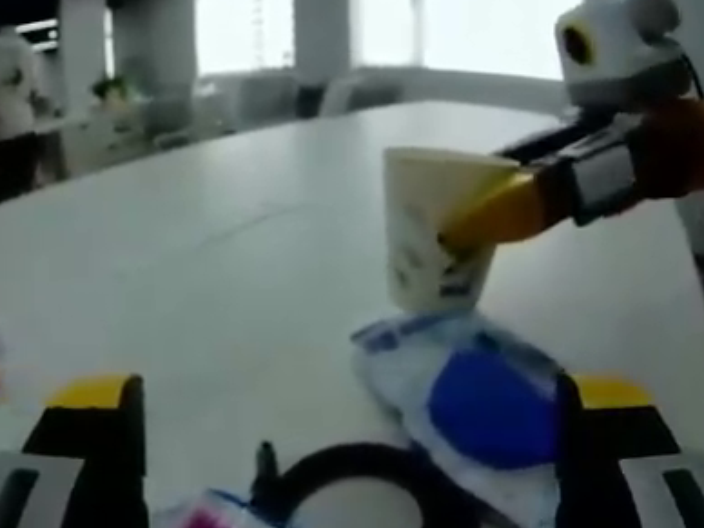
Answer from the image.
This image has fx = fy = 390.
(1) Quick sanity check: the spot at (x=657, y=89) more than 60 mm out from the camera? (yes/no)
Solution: Yes.
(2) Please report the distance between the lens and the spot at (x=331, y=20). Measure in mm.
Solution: Around 2586 mm.
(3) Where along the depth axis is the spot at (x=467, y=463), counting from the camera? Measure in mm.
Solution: Around 189 mm.
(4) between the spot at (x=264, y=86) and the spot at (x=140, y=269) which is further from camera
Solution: The spot at (x=264, y=86).
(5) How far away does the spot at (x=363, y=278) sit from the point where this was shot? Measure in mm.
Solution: Around 386 mm.
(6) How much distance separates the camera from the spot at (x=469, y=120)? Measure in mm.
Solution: Around 1302 mm.
